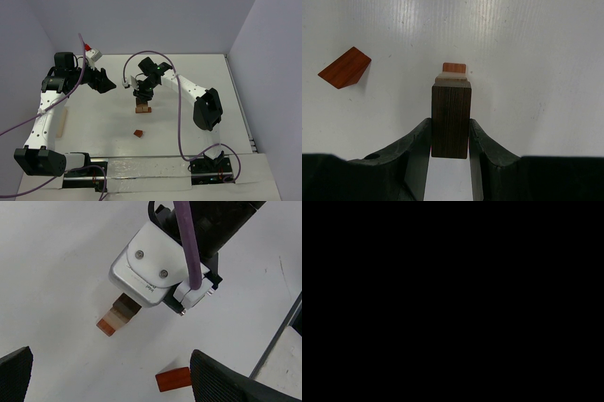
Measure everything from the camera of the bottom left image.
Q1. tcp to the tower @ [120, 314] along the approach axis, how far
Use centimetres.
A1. 16.2

